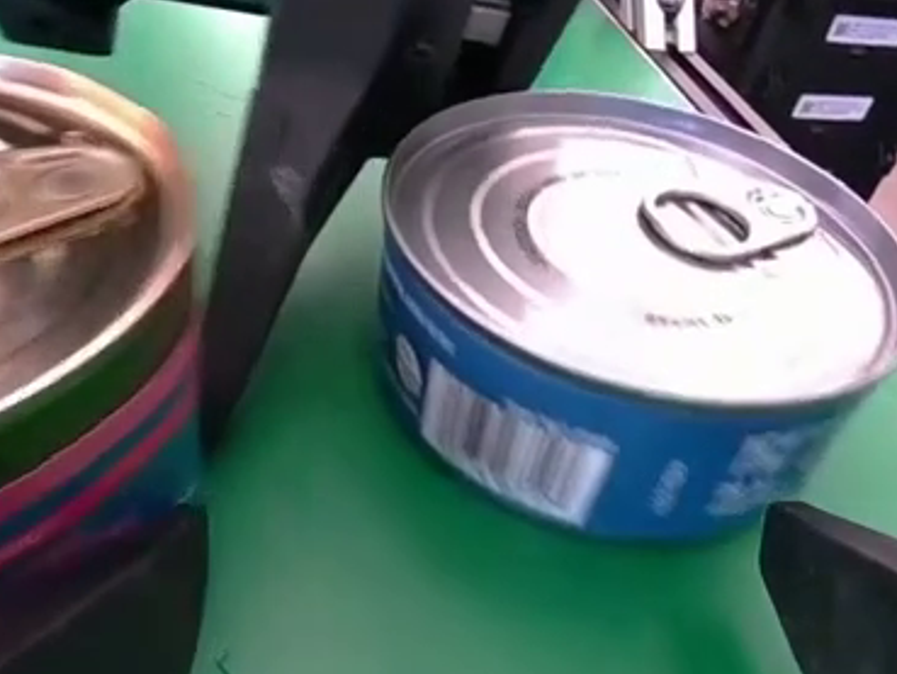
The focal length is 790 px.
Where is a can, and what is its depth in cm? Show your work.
Location: (574, 400)
Edge pixels: (386, 224), (855, 408)
Size in the image = √((855 − 386)² + (408 − 224)²) = 504 px
Physical size ≈ 6.7 cm
Distance from the camera = focal length × physical size / size in the image = 790 × 6.7 / 504 = 10.5 cm
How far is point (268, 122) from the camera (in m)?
0.104
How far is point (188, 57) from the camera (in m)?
0.211
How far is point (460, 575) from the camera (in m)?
0.112
